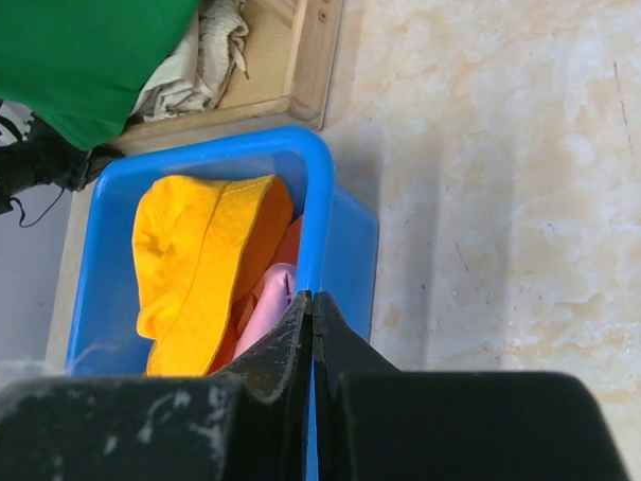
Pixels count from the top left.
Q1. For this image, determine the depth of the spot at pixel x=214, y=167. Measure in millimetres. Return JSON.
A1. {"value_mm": 341}

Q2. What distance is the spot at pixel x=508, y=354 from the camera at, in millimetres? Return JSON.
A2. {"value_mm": 290}

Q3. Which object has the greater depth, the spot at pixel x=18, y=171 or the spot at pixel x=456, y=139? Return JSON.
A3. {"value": "spot at pixel x=18, y=171"}

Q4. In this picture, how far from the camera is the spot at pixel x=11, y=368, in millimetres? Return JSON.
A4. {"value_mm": 737}

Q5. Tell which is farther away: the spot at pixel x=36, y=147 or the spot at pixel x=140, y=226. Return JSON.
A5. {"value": "spot at pixel x=36, y=147"}

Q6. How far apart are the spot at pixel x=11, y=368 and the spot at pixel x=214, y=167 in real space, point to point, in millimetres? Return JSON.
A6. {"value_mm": 675}

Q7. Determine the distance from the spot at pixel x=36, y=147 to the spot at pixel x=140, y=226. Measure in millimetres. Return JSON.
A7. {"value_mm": 272}

